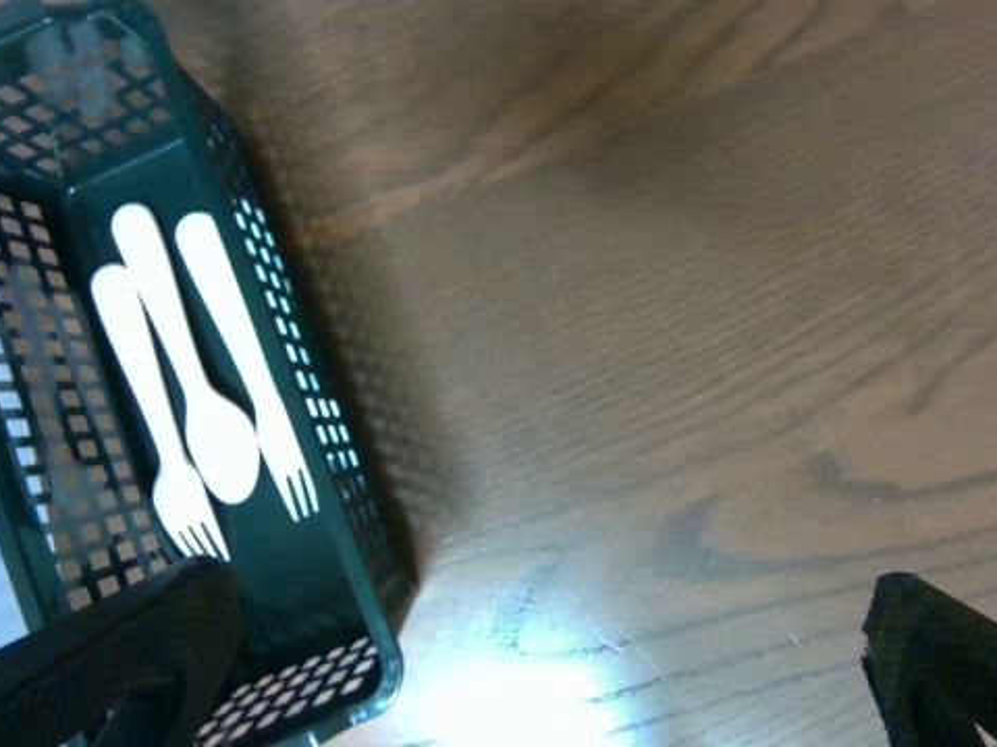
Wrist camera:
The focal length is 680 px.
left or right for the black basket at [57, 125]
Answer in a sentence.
Horizontally, the black basket at [57, 125] is offset from the gripper to the left.
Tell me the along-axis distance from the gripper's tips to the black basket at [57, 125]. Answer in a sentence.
The approach-axis offset between the TCP and the black basket at [57, 125] is 24.9 centimetres.
